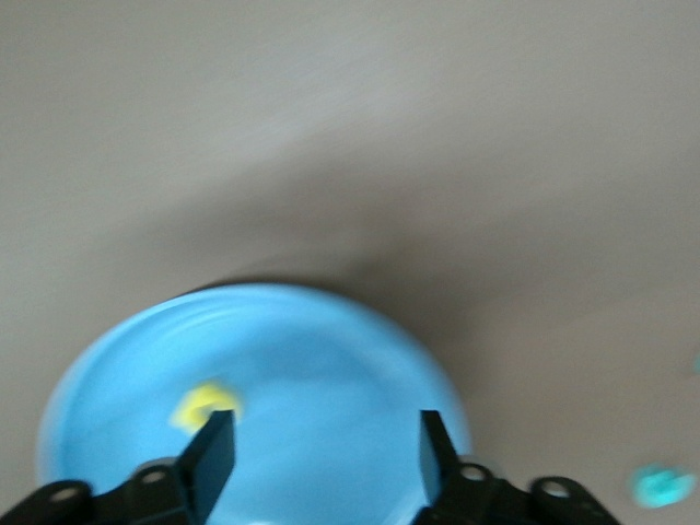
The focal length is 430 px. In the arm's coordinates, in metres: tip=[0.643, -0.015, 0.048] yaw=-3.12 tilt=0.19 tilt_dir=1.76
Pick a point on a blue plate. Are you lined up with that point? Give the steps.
Blue plate: at (331, 382)
Spot straight below the gripper: (329, 366)
Gap right in the picture ≈ 0.001 m
Gap up in the picture ≈ -0.009 m
Picture right, in the arm's axes = (cos(yaw), sin(yaw)) = (cos(-3.12), sin(-3.12)) = (-1.000, -0.022)
Picture up, in the arm's axes = (-sin(yaw), cos(yaw)) = (0.022, -1.000)
Move = gap right × picture right + gap up × picture up = 0.001 × (-1.000, -0.022) + (-0.009) × (0.022, -1.000) = (-0.001, 0.009) m
New position = tip + move = (0.643, -0.015) + (-0.001, 0.009) = (0.642, -0.006) m
Length of the move = √((-0.001)² + 0.009²) = 0.009 m
Lined up (within 0.02 m)? 0.009 < 0.02, so yes
